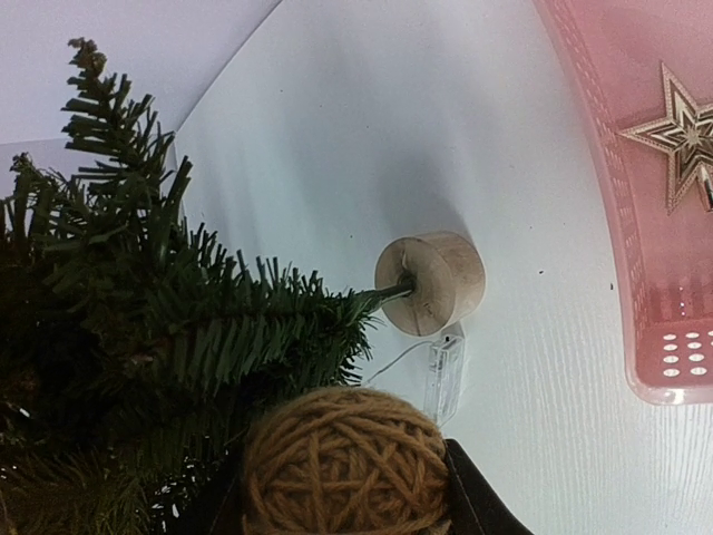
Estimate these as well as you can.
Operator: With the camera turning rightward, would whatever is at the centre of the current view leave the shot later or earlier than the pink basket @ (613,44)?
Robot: earlier
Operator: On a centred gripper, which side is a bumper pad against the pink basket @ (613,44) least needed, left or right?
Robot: left
